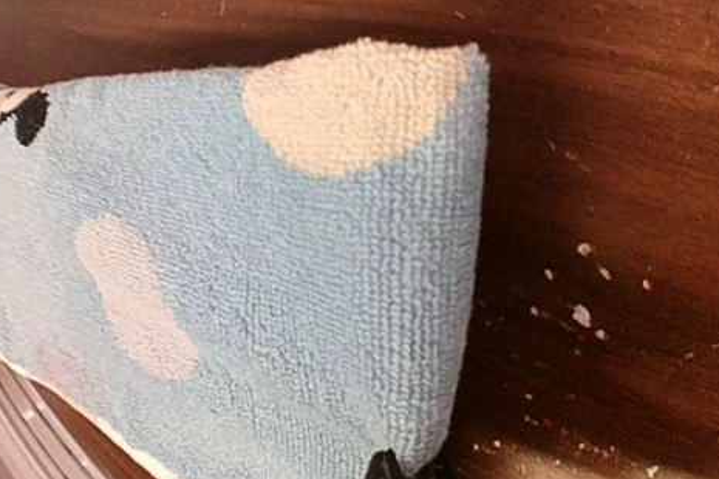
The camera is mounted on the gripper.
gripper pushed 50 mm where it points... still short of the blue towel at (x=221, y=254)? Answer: nope
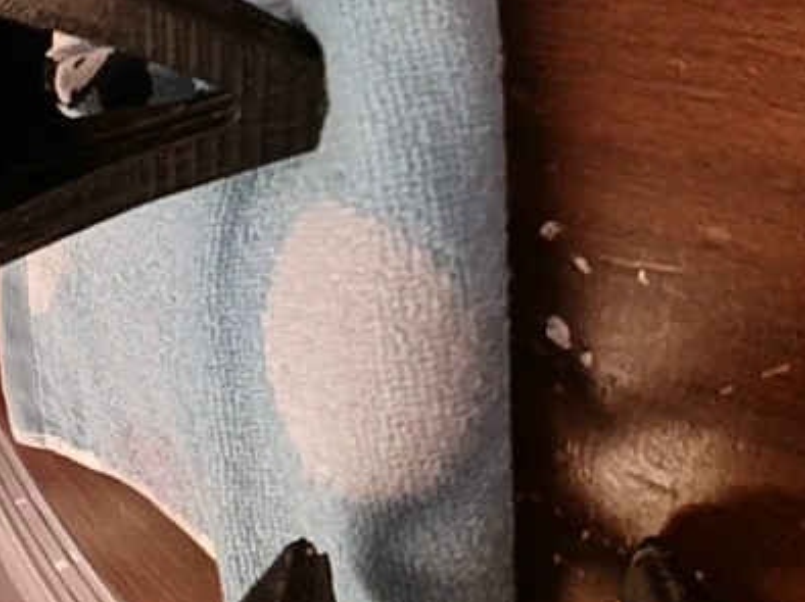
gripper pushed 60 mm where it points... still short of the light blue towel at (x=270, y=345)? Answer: nope
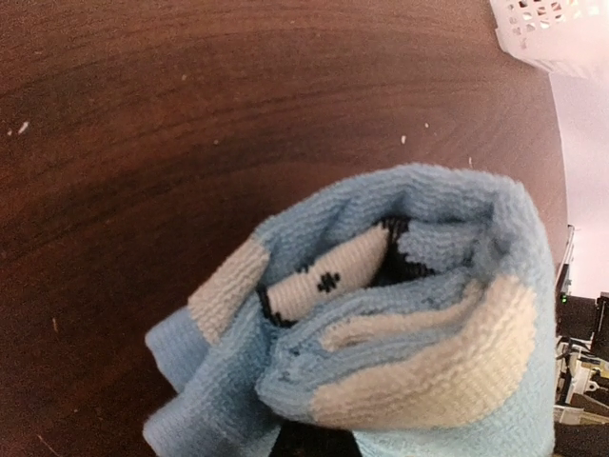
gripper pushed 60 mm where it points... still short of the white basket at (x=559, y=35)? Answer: yep
